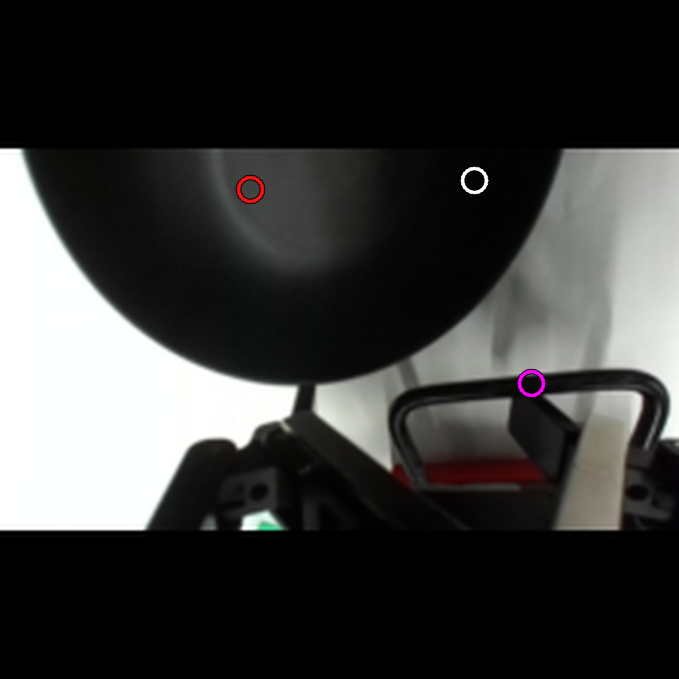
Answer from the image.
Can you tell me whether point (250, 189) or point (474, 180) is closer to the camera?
point (474, 180)
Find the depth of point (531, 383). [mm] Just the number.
135
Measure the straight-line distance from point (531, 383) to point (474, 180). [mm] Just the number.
86
